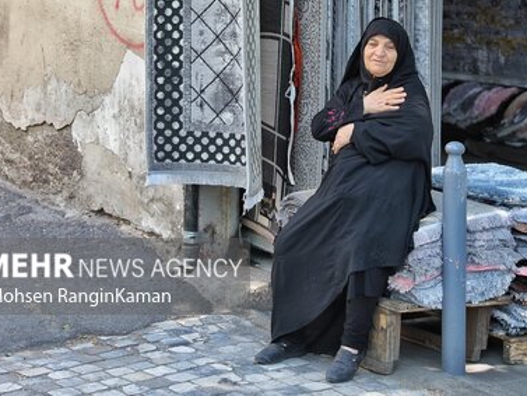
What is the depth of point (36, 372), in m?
11.394
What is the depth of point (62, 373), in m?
11.325
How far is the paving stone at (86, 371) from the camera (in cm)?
1147.7
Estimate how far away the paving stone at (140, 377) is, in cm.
1125.7
